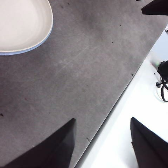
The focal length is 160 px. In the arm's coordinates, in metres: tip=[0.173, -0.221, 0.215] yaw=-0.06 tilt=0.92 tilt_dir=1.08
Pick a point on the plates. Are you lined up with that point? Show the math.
Plates: at (19, 24)
Where the gripper would land if lowered straight down: (50, 144)
Gap right in the image ≈ -0.093 m
Gap up in the image ≈ 0.206 m
Image right, in the arm's axes = (cos(yaw), sin(yaw)) = (cos(-0.06), sin(-0.06)) = (0.998, -0.060)
Image up, in the arm's axes = (-sin(yaw), cos(yaw)) = (0.060, 0.998)
Move = gap right · image right + gap up · image up = -0.093 · (0.998, -0.060) + 0.206 · (0.060, 0.998) = (-0.080, 0.211) m
Target = tip + move = (0.173, -0.221) + (-0.080, 0.211) = (0.093, -0.010) m
Length of the move = √((-0.080)² + 0.211²) = 0.226 m
Lined up (within 0.02 m)? 0.226 ≥ 0.02, so no
